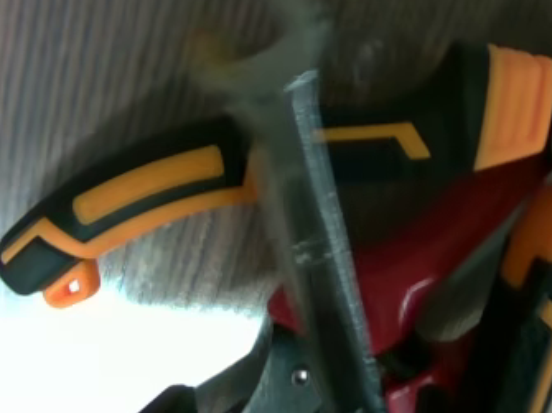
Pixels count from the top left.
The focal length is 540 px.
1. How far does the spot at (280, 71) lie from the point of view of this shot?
About 7.6 cm.
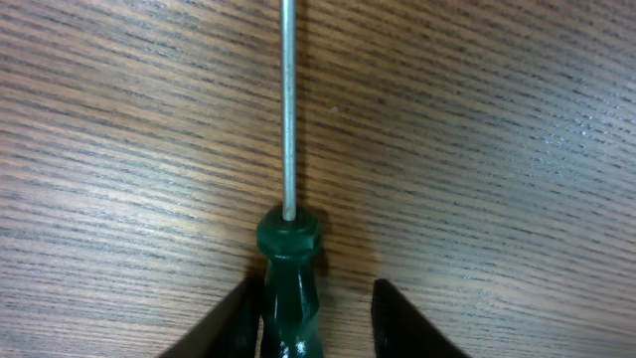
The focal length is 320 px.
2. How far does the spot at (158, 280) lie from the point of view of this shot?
About 9.3 cm.
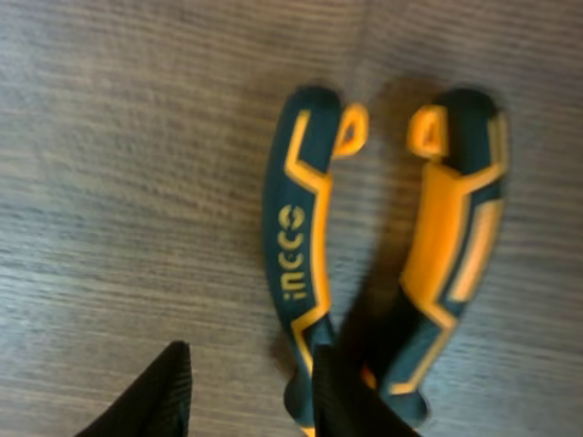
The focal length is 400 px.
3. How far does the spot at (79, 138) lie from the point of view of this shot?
About 9.6 cm.
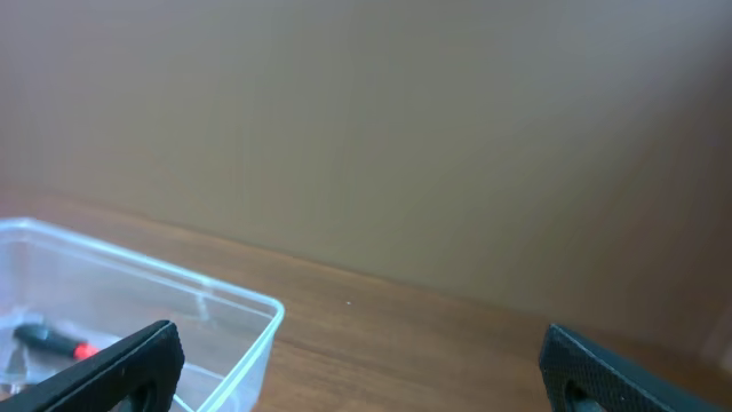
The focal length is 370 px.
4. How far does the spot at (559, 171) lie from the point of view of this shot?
About 56.2 cm.
